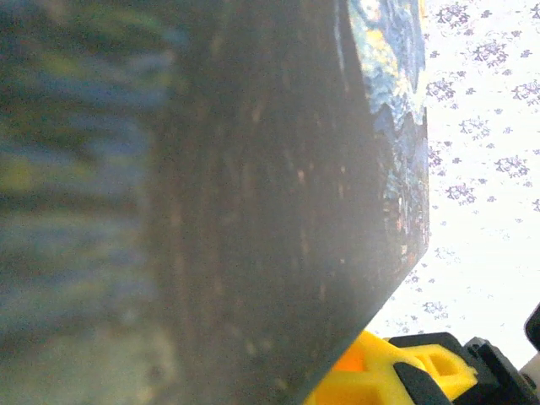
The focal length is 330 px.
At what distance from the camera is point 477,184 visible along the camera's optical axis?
57.2cm

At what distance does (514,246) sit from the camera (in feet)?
1.857

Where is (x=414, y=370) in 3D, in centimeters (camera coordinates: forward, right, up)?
(5.9, 2.6, -3.0)

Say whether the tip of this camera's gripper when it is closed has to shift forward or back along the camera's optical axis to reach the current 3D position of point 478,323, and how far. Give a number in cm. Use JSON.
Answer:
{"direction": "forward", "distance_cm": 52.3}

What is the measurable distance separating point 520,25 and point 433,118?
0.175 m

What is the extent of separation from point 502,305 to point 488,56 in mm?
430

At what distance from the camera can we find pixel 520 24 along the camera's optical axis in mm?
503

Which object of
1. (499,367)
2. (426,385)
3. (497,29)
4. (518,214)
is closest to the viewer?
(426,385)

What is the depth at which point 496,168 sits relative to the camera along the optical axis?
554mm

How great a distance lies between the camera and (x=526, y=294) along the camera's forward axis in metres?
0.573

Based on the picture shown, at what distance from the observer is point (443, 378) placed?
5.48 inches

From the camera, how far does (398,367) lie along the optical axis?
0.061 meters

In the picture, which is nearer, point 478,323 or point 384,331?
point 478,323

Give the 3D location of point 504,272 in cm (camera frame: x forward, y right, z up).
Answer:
(58.0, 40.8, -12.2)

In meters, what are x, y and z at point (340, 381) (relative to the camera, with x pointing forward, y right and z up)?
(0.058, 0.012, -0.032)

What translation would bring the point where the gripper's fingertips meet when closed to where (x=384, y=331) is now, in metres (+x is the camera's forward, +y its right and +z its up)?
(0.607, 0.233, -0.237)

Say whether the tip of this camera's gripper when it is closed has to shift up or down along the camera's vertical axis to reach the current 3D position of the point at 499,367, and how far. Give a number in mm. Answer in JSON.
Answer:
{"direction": "down", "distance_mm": 43}

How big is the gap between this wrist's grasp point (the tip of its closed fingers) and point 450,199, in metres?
0.595

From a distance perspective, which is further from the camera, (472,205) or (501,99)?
(472,205)

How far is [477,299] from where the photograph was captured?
0.608 metres

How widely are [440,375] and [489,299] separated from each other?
22.31 inches

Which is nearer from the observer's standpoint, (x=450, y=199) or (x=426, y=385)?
(x=426, y=385)

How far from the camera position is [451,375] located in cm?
14.2

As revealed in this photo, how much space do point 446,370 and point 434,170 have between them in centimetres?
51.7

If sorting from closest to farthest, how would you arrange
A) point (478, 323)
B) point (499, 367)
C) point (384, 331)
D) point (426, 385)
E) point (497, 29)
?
point (426, 385), point (499, 367), point (497, 29), point (478, 323), point (384, 331)

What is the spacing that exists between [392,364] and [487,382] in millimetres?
124

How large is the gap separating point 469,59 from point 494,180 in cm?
20.6
